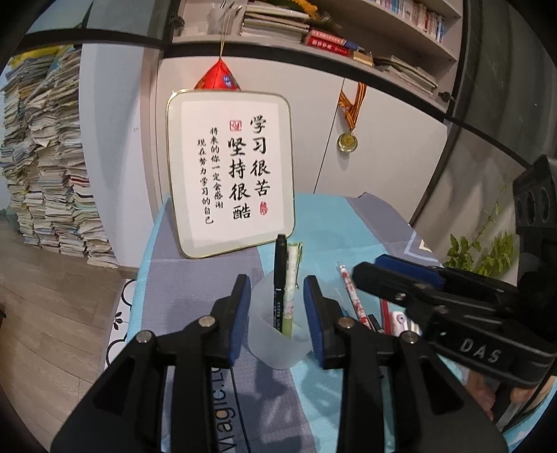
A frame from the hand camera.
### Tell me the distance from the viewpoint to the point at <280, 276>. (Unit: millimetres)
about 180 millimetres

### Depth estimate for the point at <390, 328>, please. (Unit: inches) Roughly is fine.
about 10 inches

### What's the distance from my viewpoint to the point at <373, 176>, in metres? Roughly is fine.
about 0.71 metres

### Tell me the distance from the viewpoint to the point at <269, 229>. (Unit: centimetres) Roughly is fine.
about 34 centimetres

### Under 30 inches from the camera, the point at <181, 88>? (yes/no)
yes

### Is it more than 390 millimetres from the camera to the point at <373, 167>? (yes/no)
yes

